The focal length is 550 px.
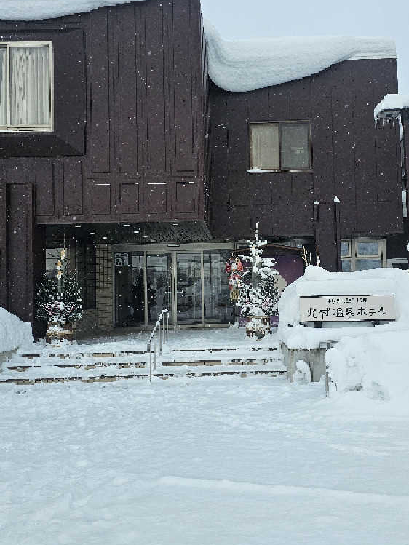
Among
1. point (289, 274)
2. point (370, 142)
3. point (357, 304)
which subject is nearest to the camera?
point (357, 304)

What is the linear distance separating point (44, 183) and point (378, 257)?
378 inches

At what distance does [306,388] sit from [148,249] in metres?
10.5

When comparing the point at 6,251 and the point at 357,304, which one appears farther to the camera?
the point at 6,251

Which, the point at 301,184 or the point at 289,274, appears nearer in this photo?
the point at 301,184

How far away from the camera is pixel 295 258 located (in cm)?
1792

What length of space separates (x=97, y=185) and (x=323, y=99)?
687 centimetres

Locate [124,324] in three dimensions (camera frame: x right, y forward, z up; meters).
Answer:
(-2.54, 17.79, -1.64)

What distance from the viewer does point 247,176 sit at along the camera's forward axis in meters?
15.4

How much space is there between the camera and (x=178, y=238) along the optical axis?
16209mm

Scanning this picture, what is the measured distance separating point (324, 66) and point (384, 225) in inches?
180

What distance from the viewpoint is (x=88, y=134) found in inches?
491

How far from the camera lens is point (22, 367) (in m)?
9.94

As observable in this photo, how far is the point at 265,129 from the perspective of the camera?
15.5 meters

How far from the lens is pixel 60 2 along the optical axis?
12041 mm

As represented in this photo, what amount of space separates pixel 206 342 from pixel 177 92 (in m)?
5.55

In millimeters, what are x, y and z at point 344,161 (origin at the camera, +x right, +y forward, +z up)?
(3830, 14911, 3024)

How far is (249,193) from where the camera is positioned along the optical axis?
50.3ft

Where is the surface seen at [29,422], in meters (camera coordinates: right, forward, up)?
(-2.06, 6.70, -1.77)

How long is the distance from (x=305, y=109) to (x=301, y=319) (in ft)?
27.7

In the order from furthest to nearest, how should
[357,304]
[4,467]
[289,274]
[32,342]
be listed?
[289,274], [32,342], [357,304], [4,467]

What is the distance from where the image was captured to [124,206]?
1238 centimetres
